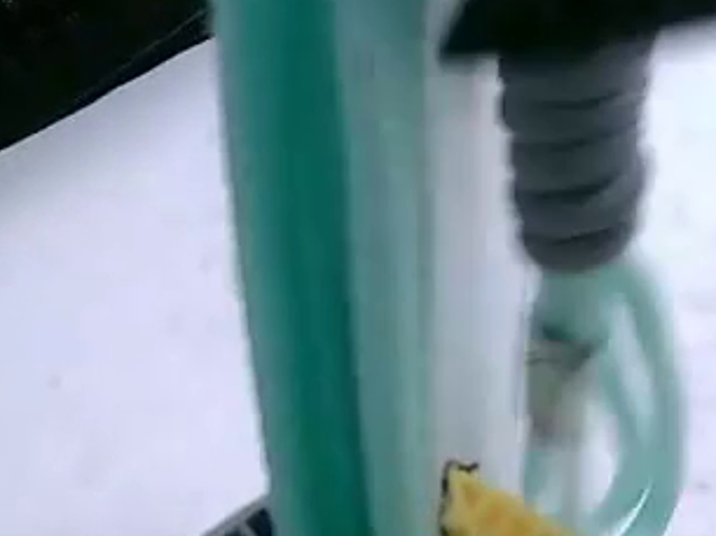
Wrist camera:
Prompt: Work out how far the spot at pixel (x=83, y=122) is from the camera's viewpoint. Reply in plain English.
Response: Estimated at 49.7 centimetres.

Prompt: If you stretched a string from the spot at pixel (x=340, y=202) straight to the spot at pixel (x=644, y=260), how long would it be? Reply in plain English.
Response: 26.3 centimetres or so.

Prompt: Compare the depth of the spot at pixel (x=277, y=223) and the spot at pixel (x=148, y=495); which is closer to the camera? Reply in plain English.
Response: Pretty sure it's the spot at pixel (x=277, y=223).

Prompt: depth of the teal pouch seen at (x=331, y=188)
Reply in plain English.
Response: Roughly 9.5 centimetres from the viewpoint.

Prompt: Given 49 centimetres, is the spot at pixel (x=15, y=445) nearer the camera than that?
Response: yes

